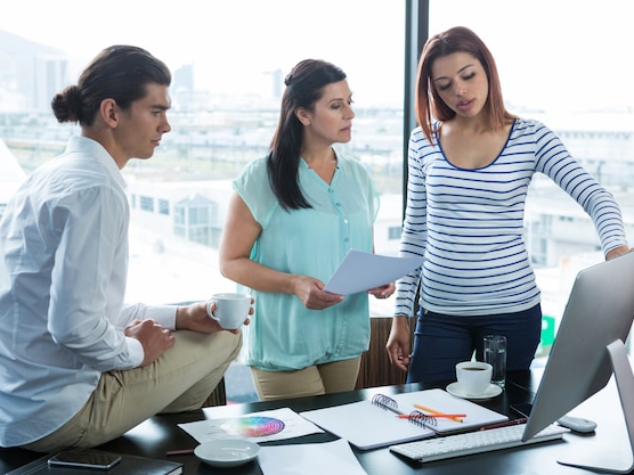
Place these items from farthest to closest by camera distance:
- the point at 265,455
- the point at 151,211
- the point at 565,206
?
the point at 565,206 > the point at 151,211 > the point at 265,455

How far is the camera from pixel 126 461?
4.56 ft

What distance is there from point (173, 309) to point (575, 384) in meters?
0.88

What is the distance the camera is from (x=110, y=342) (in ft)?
5.00

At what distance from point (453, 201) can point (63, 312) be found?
111cm

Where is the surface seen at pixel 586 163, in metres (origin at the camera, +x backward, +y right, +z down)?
(-3.72, 1.24, -0.34)

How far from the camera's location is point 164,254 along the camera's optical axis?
2.88 metres

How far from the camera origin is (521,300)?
2.18 meters

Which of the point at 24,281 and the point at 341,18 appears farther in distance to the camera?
the point at 341,18

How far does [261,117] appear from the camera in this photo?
2.97 m

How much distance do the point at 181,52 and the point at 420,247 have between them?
1133 mm

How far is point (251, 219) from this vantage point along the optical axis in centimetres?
232

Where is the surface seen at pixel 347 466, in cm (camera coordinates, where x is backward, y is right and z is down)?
(-142, 5, 40)

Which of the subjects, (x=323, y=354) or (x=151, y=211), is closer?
(x=323, y=354)

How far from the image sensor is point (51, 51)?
263cm

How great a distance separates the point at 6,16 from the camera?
8.42 feet

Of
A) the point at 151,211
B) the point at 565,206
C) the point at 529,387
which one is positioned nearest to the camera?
the point at 529,387

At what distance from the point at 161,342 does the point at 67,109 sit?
533 mm

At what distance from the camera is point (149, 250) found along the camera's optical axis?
2864mm

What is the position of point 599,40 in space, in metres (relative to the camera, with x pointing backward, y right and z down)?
(-3.64, 1.27, -0.89)

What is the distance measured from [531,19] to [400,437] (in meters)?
2.40

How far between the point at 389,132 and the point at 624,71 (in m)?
1.29

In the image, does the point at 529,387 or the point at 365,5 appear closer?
the point at 529,387
